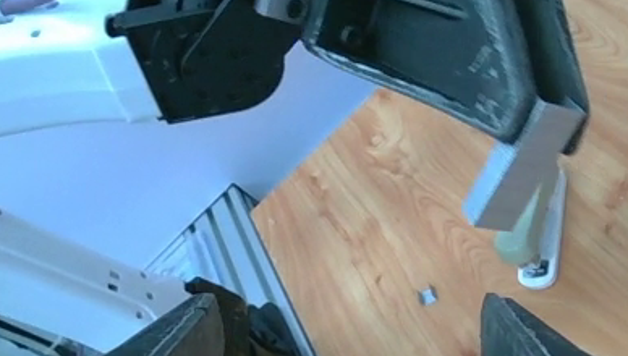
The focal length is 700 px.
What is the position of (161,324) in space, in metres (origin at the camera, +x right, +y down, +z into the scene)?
(-0.027, 0.026, 0.125)

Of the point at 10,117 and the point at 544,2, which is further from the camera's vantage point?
the point at 10,117

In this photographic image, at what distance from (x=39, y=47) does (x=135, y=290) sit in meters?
0.224

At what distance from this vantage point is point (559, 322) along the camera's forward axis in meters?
0.489

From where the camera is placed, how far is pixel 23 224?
45.5 centimetres

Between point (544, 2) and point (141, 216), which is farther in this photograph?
point (141, 216)

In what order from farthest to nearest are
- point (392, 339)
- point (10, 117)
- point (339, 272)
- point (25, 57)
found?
1. point (339, 272)
2. point (392, 339)
3. point (10, 117)
4. point (25, 57)

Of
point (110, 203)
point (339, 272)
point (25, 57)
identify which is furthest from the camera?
point (110, 203)

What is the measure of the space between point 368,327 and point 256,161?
32.0 centimetres

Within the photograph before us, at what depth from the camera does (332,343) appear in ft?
2.038

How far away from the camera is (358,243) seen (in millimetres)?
668

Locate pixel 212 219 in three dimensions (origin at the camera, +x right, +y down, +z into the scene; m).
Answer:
(-0.122, 0.051, 0.852)

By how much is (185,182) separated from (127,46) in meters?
0.538

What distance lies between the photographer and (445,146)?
0.663m

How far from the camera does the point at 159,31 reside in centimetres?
30.7

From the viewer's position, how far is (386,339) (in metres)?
0.584

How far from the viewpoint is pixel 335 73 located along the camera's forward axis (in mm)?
832

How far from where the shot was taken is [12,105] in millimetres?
337

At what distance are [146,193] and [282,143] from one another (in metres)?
0.172

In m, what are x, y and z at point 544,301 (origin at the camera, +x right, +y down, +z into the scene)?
(0.173, 0.093, 0.507)

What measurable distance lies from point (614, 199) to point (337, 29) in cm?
38.3

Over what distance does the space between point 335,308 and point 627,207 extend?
272 millimetres

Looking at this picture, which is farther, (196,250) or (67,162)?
(196,250)
